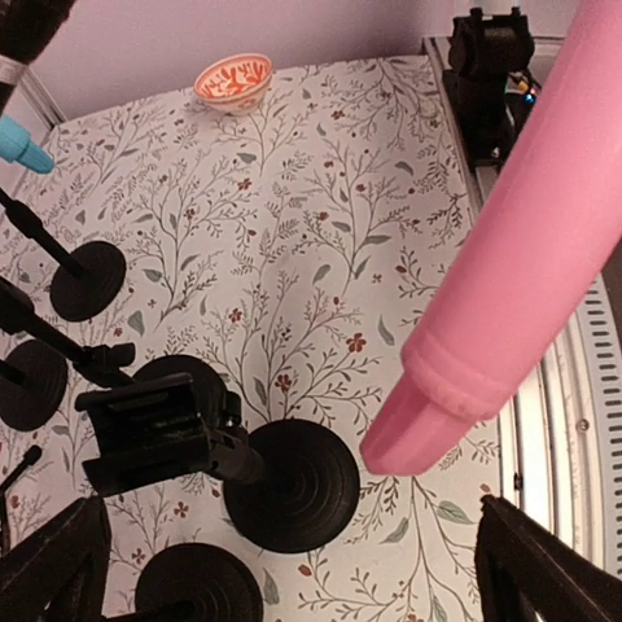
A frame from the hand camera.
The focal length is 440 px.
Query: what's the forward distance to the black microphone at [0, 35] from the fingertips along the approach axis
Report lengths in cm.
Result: 8.2 cm
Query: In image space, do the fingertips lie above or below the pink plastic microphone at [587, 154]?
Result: below
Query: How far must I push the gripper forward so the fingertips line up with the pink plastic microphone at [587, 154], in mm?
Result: 17 mm
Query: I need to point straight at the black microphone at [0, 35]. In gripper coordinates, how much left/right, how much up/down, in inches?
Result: 4.1 in to the left, 4.9 in up
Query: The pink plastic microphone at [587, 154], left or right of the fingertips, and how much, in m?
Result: 0.061 m to the right
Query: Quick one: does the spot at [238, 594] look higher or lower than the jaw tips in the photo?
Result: lower
